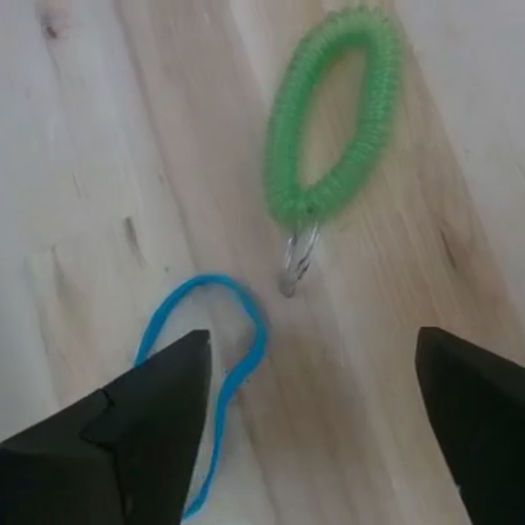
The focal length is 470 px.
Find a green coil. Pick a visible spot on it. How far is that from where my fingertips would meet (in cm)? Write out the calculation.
Where the fingertips would meet: pixel (321, 349), depth ≈ 11.0 cm
Green coil: pixel (356, 28), depth ≈ 13.2 cm
Forward = object depth - fingertip depth = 13.2 - 11.0 = 2.2 cm
Right of the fingertips ≈ 1.2 cm
Down from the fingertips ≈ -8.6 cm
Straight-line distance = sqrt(forward^2 + right^2 + down^2) = sqrt(2.2^2 + 1.2^2 + (-8.6)^2) = 9.0 cm
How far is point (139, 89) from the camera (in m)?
0.14
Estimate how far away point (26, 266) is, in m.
0.15
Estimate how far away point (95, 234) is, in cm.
14.4
